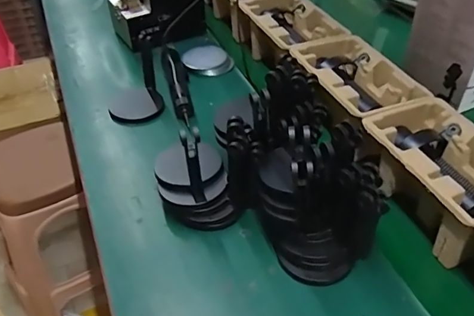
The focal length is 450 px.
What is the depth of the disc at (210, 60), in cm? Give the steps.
Edge pixels: (181, 60), (233, 60)
Real size: about 11.0 cm
Apparent size = 233 - 181 = 52 px
Depth = focal length * real size / apparent size = 450 * 11.0 / 52 = 95.2 cm
